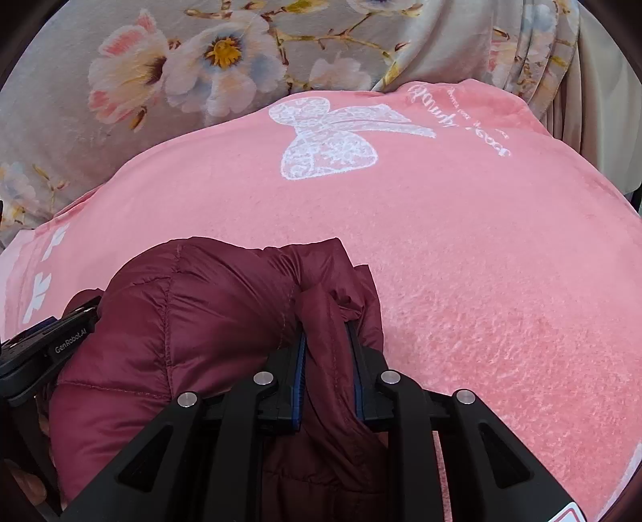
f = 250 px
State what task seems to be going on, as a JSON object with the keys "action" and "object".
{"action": "gripping or handling", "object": "maroon puffy quilted item"}
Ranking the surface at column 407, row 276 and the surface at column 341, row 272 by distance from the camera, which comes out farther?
The surface at column 407, row 276 is the more distant one.
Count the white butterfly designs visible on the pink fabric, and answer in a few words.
One butterfly
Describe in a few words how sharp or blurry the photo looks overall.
Mostly sharp and clear
